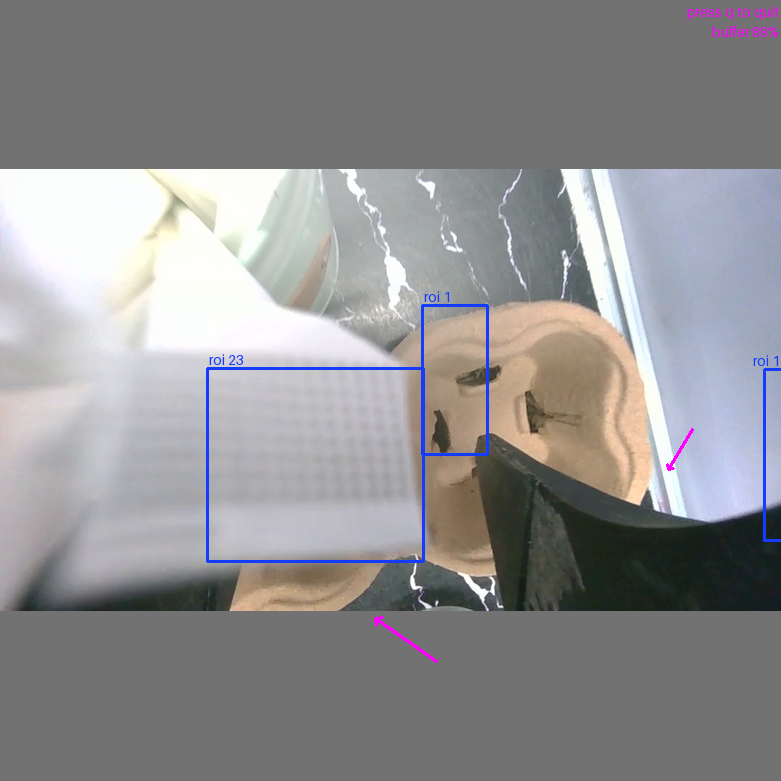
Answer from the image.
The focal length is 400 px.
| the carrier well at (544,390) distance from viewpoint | 19 centimeters |
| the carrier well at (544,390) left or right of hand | right |
